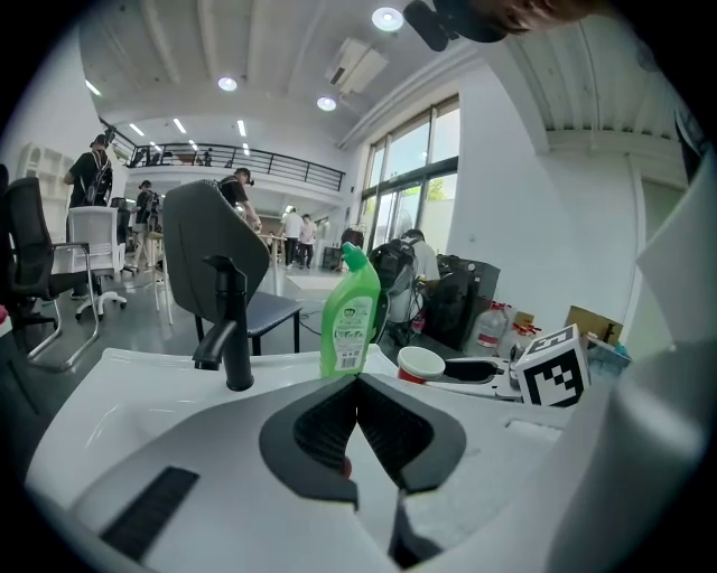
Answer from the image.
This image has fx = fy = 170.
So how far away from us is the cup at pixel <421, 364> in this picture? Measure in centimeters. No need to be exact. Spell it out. twenty-four centimetres
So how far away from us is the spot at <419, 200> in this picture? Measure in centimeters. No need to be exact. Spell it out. three hundred six centimetres
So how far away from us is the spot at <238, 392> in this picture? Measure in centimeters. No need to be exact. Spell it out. twenty-one centimetres
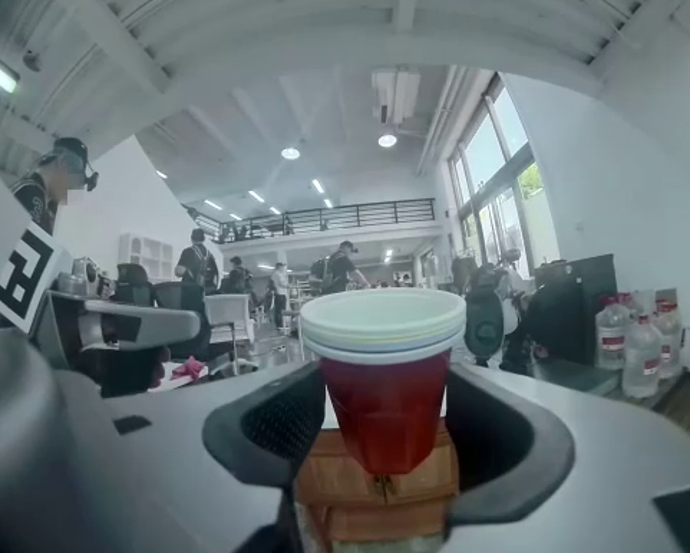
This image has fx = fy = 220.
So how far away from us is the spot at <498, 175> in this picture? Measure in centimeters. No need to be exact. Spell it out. three hundred four centimetres
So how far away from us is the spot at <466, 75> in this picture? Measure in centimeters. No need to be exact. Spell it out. two hundred sixty-eight centimetres
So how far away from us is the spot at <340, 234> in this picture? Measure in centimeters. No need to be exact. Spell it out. six hundred sixty-six centimetres
